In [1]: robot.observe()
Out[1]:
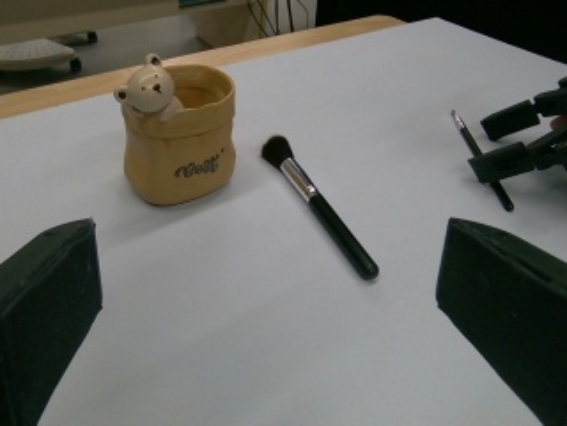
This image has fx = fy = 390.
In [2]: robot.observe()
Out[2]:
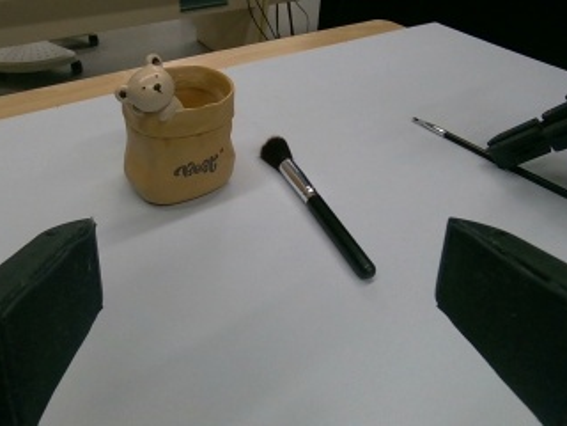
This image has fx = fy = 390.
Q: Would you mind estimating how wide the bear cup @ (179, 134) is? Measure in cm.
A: 7.1 cm
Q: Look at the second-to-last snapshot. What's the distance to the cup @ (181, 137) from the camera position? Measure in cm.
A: 24.9 cm
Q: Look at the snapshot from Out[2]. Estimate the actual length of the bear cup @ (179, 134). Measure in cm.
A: 10.2 cm
